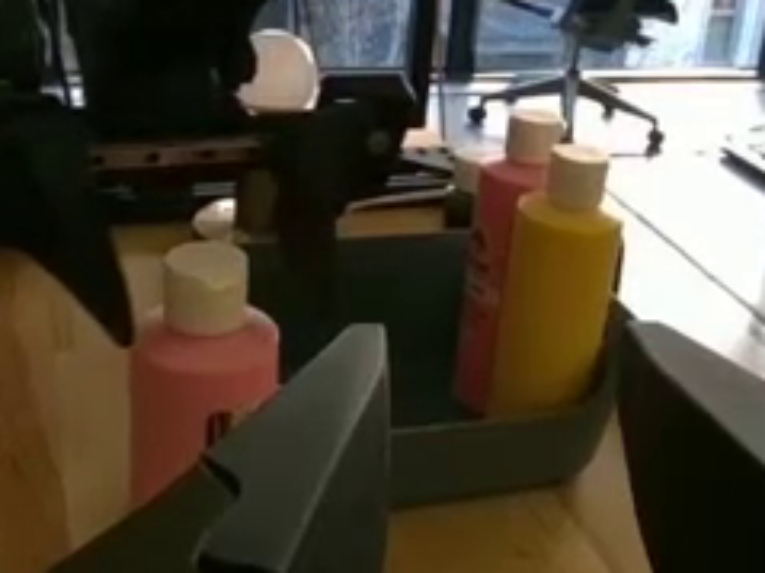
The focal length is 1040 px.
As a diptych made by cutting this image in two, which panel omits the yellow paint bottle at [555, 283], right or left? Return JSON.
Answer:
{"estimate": "left"}
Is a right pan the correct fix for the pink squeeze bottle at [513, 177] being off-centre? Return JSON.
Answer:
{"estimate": "yes"}
